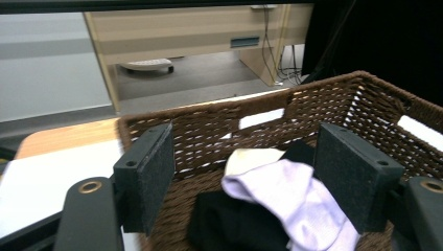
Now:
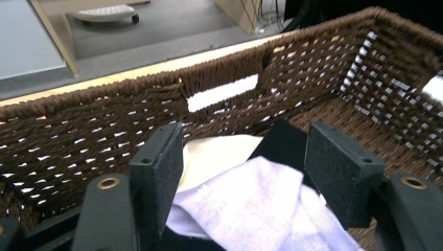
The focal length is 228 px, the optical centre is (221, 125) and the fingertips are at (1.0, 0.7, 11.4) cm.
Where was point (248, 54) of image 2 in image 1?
[278, 95]
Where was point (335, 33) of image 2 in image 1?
[335, 85]
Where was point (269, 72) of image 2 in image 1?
[290, 107]
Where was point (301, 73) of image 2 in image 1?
[312, 110]
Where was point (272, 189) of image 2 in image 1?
[292, 176]
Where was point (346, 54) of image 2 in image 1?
[345, 100]
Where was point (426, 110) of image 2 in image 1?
[402, 138]
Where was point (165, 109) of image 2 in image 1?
[227, 124]
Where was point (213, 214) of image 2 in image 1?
[256, 186]
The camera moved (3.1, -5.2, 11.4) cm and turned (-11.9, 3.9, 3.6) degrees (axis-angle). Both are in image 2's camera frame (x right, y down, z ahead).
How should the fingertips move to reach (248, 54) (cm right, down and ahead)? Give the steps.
Same point in image 1: (278, 95)
Lens distortion: small
With the camera's turn undone = (278, 95) rotated by (11.9, -3.9, -3.6) degrees = (261, 42)
Disparity in x = 261 - 248 = 13 px
Pixels from centre = 261 - 221 = 40 px
Depth = (focal length * move right - pixels from centre * move ahead) / disparity = (228 * 3.1 - 40 * 11.4) / 13 = (706.8 - 456) / 13 = 250.8 / 13 = 19.3 cm
Right of the camera = (x - centre x) * depth / focal length = (248 - 221) * 19.3 / 228 = 2.3 cm
Down from the camera = (y - centre y) * depth / focal length = (54 - 125) * 19.3 / 228 = -6.0 cm
From the fingertips = (right, down, depth) - fingertips = (2.3, -6.0, 19.3) - (1.0, 0.7, 11.4) = (1.3, -6.7, 7.9) cm
Between the fingers? no
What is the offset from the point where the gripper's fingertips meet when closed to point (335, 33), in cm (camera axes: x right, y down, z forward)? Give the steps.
Same point in image 1: (335, 85)
Lens distortion: small
With the camera's turn undone = (335, 85) rotated by (11.9, -3.9, -3.6) degrees = (318, 29)
Disparity in x = 318 - 335 = -17 px
Pixels from centre = 318 - 221 = 97 px
Depth = (focal length * move right - pixels from centre * move ahead) / disparity = (228 * 3.1 - 97 * 11.4) / (-17) = (706.8 - 1105.8) / (-17) = -399 / (-17) = 23.5 cm
Right of the camera ~ 11.9 cm
Down from the camera ~ -9.5 cm
From the fingertips = (right, down, depth) - fingertips = (11.9, -9.5, 23.5) - (1.0, 0.7, 11.4) = (10.9, -10.2, 12.1) cm
Between the fingers? no
